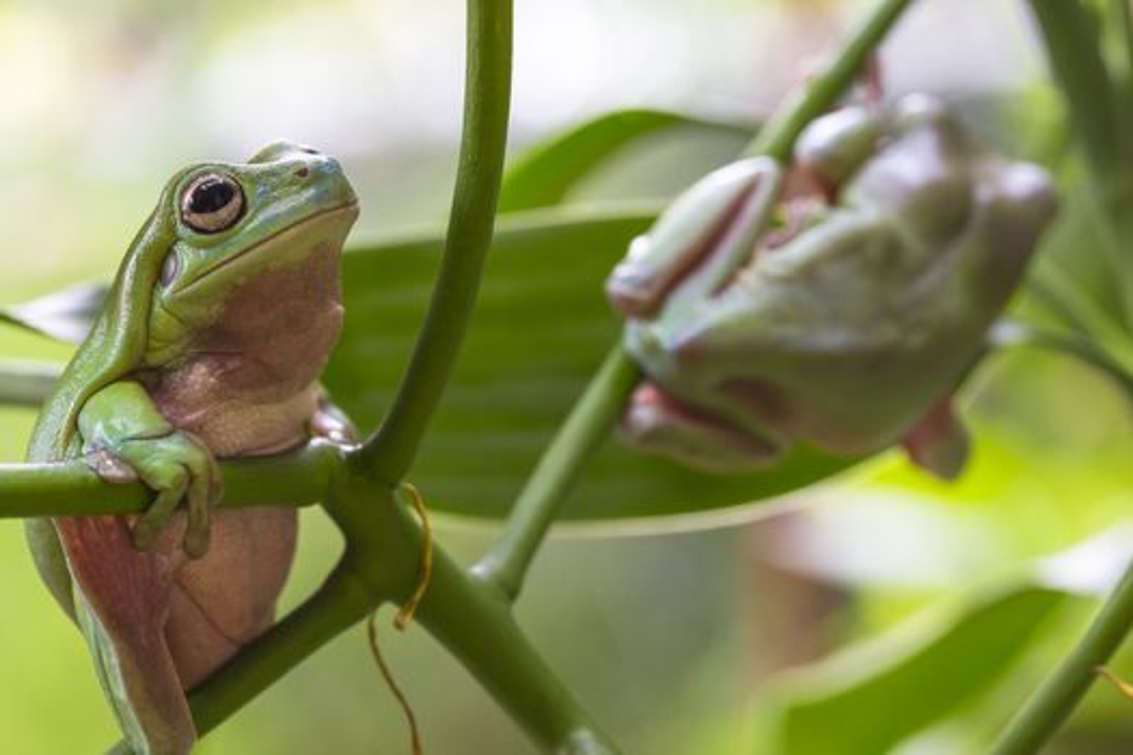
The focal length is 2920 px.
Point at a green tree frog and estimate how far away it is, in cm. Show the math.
Pixel: (827, 294)
Edges: (624, 419), (1039, 169)
Apparent span = sqrt((1039 - 624)^2 + (419 - 169)^2) = 484 px
Physical span ≈ 7.0 cm
Distance = focal length * physical span / apparent span = 2920 * 7.0 / 484 = 42.2 cm
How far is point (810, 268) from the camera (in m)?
0.416
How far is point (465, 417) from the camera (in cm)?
44.4
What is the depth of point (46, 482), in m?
0.304
